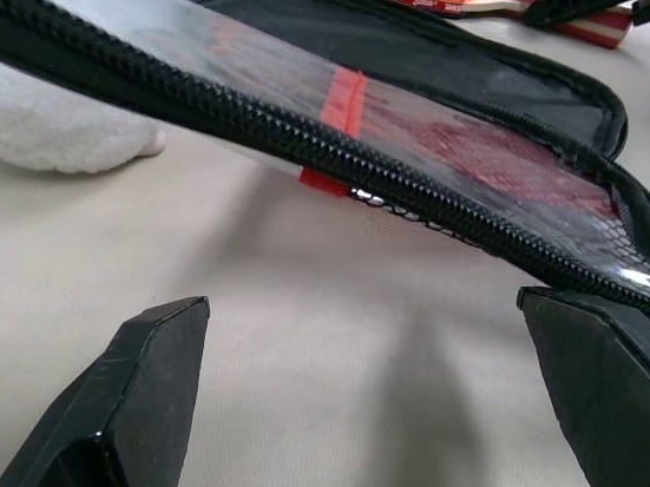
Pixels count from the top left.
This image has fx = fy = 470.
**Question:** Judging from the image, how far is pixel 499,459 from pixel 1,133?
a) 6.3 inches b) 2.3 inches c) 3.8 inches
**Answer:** a)

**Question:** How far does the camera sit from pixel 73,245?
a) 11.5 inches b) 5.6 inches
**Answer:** b)

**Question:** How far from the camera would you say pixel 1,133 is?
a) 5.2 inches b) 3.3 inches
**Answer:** a)

